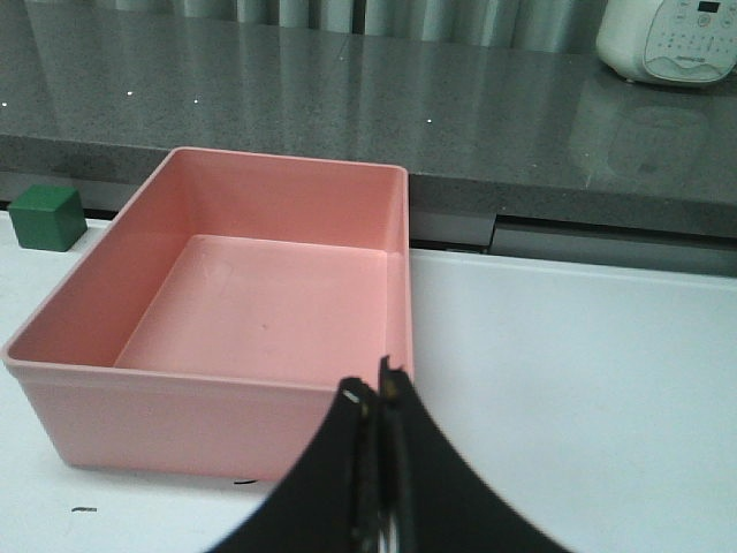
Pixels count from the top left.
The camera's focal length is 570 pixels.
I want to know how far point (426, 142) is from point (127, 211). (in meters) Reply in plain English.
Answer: Between point (426, 142) and point (127, 211), the distance is 0.351 m.
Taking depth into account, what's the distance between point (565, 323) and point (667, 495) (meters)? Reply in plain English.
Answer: Point (667, 495) lies at a distance from point (565, 323) of about 0.185 m.
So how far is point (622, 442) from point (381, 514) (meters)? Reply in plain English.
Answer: The distance of point (622, 442) from point (381, 514) is about 0.397 m.
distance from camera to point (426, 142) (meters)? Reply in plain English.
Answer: The z-distance from the camera to point (426, 142) is 0.671 m.
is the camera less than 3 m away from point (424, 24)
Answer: Yes.
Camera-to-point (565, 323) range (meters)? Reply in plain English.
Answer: The distance between the lens and point (565, 323) is 0.553 m.
